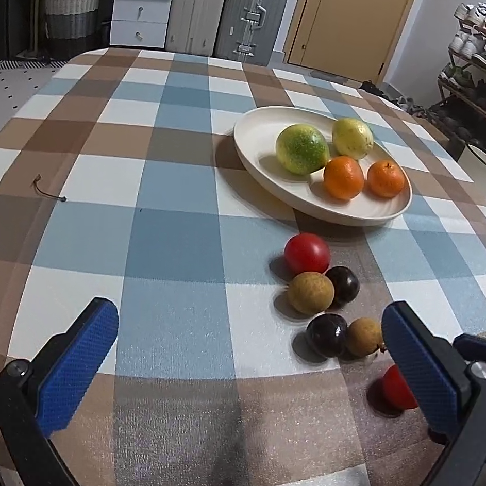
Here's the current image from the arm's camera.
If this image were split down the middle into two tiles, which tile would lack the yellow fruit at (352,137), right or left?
left

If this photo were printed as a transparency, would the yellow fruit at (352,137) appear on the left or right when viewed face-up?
right

